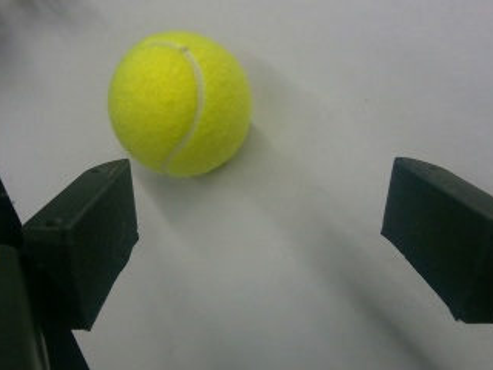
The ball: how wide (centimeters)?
Around 6.1 cm, I'd say.
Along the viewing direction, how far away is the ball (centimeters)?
12.9 cm, roughly.
